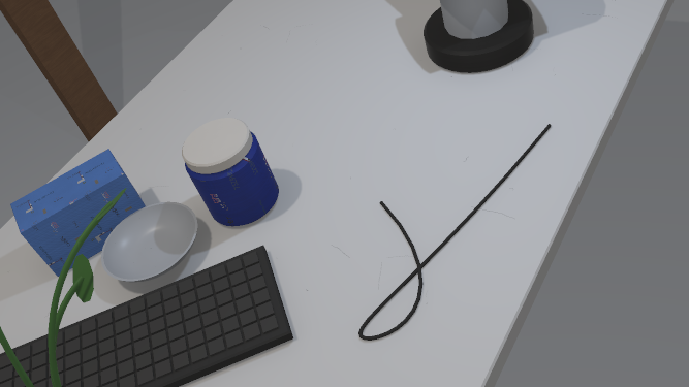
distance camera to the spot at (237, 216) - 33 inches
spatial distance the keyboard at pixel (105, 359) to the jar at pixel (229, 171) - 9 inches
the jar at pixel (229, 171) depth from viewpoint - 31 inches
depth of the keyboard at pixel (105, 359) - 29 inches
